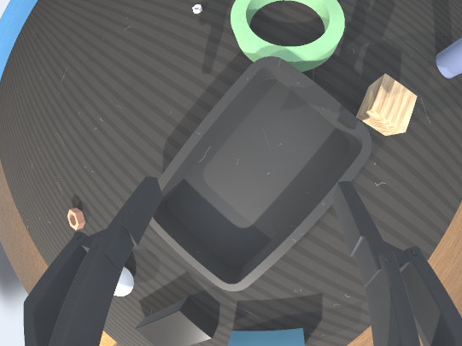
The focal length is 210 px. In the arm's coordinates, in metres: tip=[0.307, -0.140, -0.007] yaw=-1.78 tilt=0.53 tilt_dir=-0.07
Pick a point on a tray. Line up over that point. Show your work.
Tray: pixel (258, 173)
Where the gripper would land: (255, 180)
Error right in the image ≈ 0.002 m
Error up in the image ≈ 0.006 m
Image right, in the arm's axes = (cos(yaw), sin(yaw)) = (cos(-1.78), sin(-1.78)) = (-0.208, -0.978)
Image up, in the arm's axes = (-sin(yaw), cos(yaw)) = (0.978, -0.208)
Move = error right * image right + error up * image up = 0.002 * (-0.208, -0.978) + 0.006 * (0.978, -0.208) = (0.005, -0.003) m
New position = tip + move = (0.307, -0.140) + (0.005, -0.003) = (0.312, -0.143) m
Distance to move = sqrt(0.005^2 + (-0.003)^2) = 0.006 m
Lined up already (within 0.02 m)? 0.006 < 0.02, so yes
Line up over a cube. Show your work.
Cube: pixel (387, 106)
Where the gripper would land: (255, 180)
Error right in the image ≈ 0.104 m
Error up in the image ≈ 0.060 m
Image right, in the arm's axes = (cos(yaw), sin(yaw)) = (cos(-1.78), sin(-1.78)) = (-0.208, -0.978)
Image up, in the arm's axes = (-sin(yaw), cos(yaw)) = (0.978, -0.208)
Move = error right * image right + error up * image up = 0.104 * (-0.208, -0.978) + 0.060 * (0.978, -0.208) = (0.037, -0.114) m
New position = tip + move = (0.307, -0.140) + (0.037, -0.114) = (0.344, -0.254) m
Distance to move = sqrt(0.037^2 + (-0.114)^2) = 0.120 m
Lined up already (within 0.02 m)? 0.120 >= 0.02, so no
